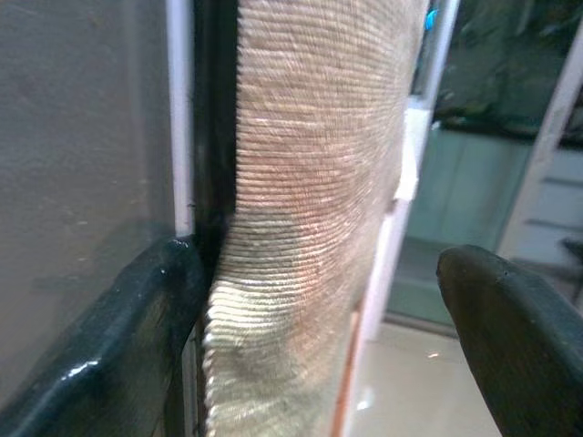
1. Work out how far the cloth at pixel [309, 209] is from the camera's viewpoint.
Relative to the camera, the cloth at pixel [309, 209] sits at a depth of 4.0 inches.
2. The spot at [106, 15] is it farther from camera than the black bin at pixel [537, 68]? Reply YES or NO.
I can't find the black bin in this picture.
